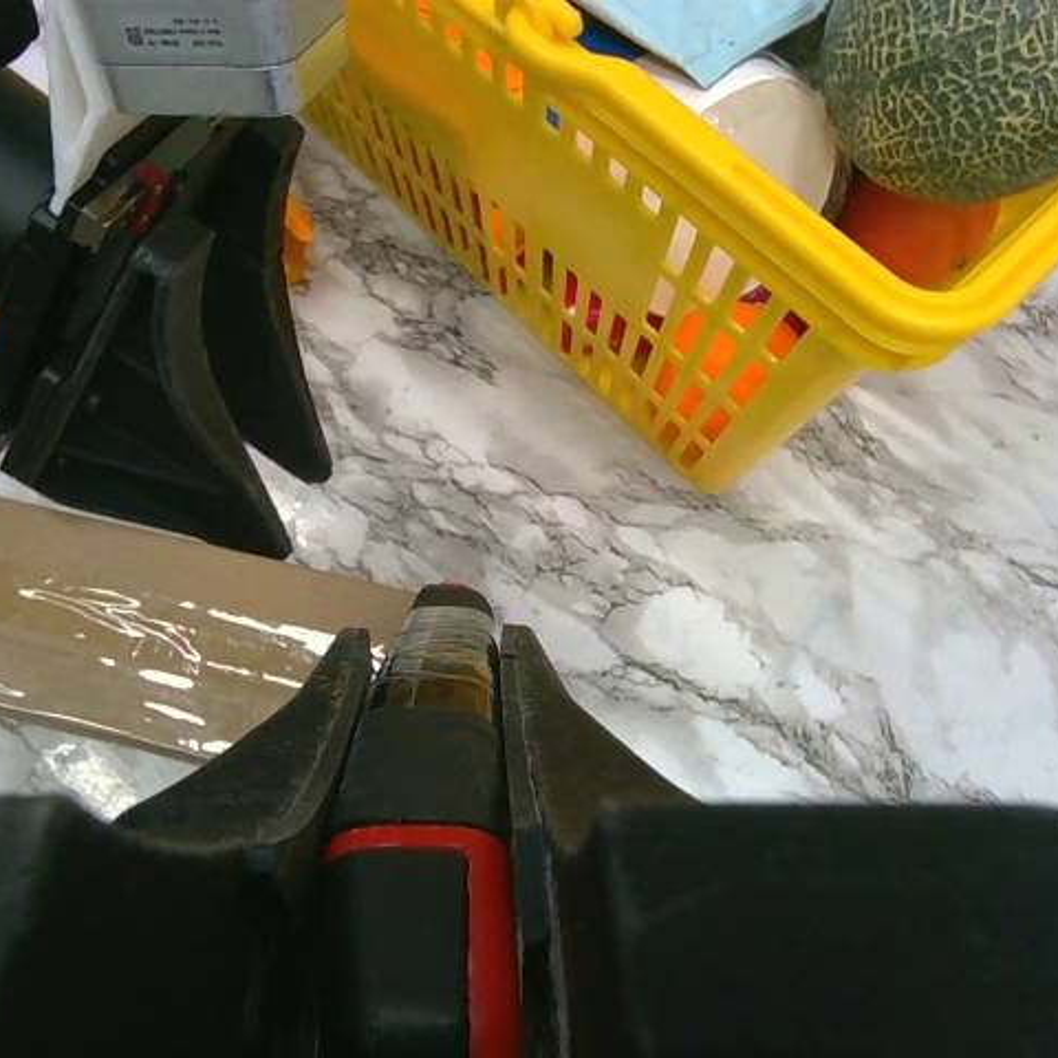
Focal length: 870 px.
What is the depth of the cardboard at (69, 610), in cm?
25.6
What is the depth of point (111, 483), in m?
0.256
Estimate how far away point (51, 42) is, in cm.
16.9
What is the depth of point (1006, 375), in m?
0.471
